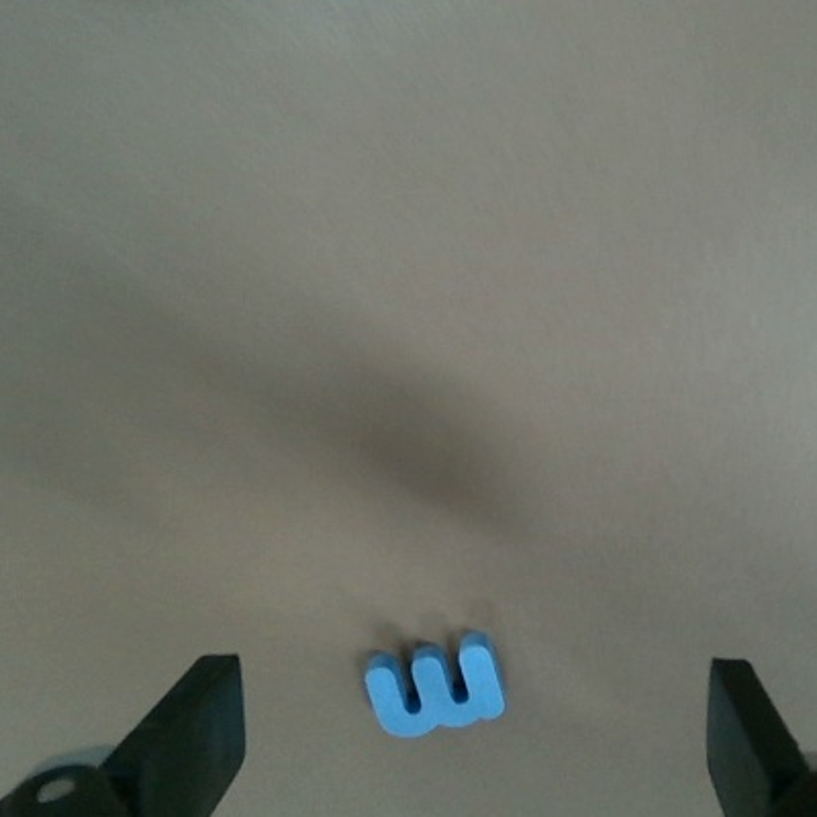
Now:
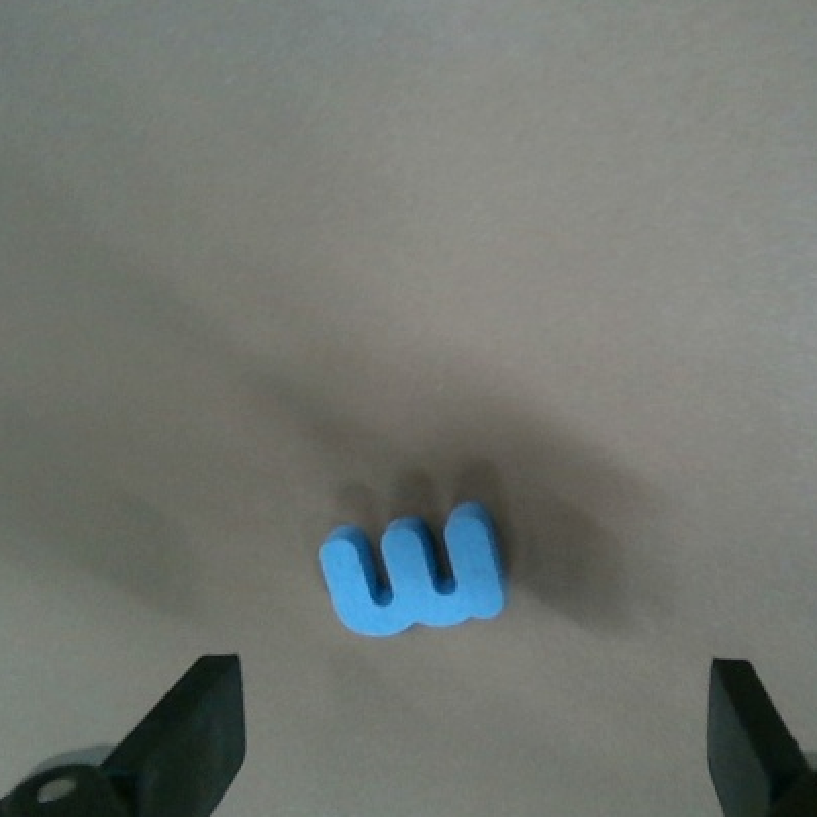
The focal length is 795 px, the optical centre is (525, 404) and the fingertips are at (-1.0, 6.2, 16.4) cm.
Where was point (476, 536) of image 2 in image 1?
[482, 657]
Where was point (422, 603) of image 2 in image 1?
[443, 709]
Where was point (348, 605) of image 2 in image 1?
[387, 715]
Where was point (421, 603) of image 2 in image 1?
[443, 710]
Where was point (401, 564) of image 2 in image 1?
[426, 681]
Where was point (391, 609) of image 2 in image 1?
[420, 716]
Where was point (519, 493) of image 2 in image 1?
[514, 622]
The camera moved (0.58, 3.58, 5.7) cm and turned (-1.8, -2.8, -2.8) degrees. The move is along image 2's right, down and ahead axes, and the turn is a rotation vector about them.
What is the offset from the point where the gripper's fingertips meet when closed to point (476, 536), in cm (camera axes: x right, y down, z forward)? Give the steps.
Same point in image 1: (482, 657)
Lens distortion: small
With the camera's turn undone = (482, 657) rotated by (1.8, 2.8, 2.8) degrees = (510, 628)
Shift in y = 628 - 536 = 92 px
Pixels from centre = 628 - 404 = 224 px
Depth = (focal length * move down - pixels from centre * move ahead) / shift = (795 * 3.58 - 224 * 5.7) / 92 = (2846.1 - 1276.8) / 92 = 1569.3 / 92 = 17.1 cm
Right of the camera = (x - centre x) * depth / focal length = (476 - 525) * 17.1 / 795 = -1.1 cm
Down from the camera = (y - centre y) * depth / focal length = (536 - 404) * 17.1 / 795 = 2.8 cm
From the fingertips = (right, down, depth) - fingertips = (-1.1, 2.8, 17.1) - (-1.0, 6.2, 16.4) = (-0.1, -3.4, 0.7) cm
Would the fingertips close on that exact spot? no
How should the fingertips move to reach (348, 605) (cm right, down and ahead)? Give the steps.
Same point in image 1: (387, 715)
Lens distortion: small
With the camera's turn undone = (387, 715) rotated by (1.8, 2.8, 2.8) degrees = (414, 678)
Shift in y = 678 - 605 = 73 px
Pixels from centre = 678 - 404 = 274 px
Depth = (focal length * move down - pixels from centre * move ahead) / shift = (795 * 3.58 - 274 * 5.7) / 73 = (2846.1 - 1561.8) / 73 = 1284.3 / 73 = 17.6 cm
Right of the camera = (x - centre x) * depth / focal length = (348 - 525) * 17.6 / 795 = -3.9 cm
Down from the camera = (y - centre y) * depth / focal length = (605 - 404) * 17.6 / 795 = 4.4 cm
From the fingertips = (right, down, depth) - fingertips = (-3.9, 4.4, 17.6) - (-1.0, 6.2, 16.4) = (-2.9, -1.8, 1.2) cm
Would the fingertips close on that exact spot? maybe
